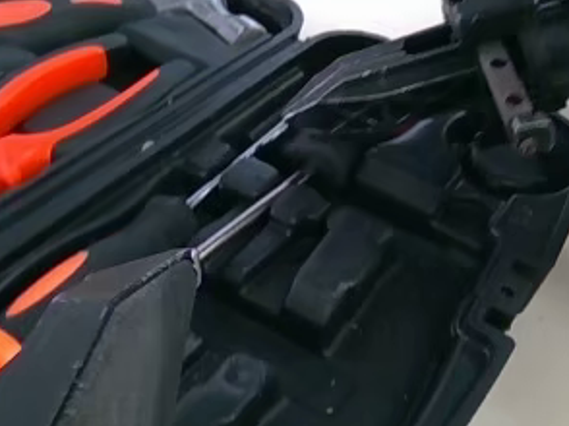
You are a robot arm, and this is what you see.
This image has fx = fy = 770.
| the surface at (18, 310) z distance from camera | 8.7 in |
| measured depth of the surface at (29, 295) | 9.0 in |
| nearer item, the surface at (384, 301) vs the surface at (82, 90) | The surface at (384, 301) |
